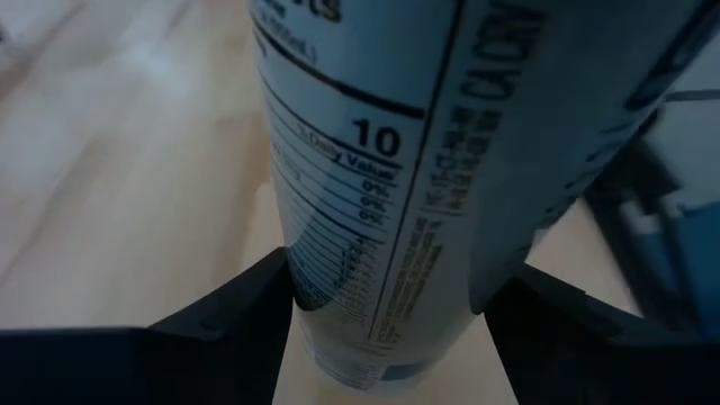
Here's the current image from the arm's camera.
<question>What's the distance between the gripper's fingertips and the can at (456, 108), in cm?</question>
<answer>The fingertips are 7 centimeters from the can at (456, 108).</answer>
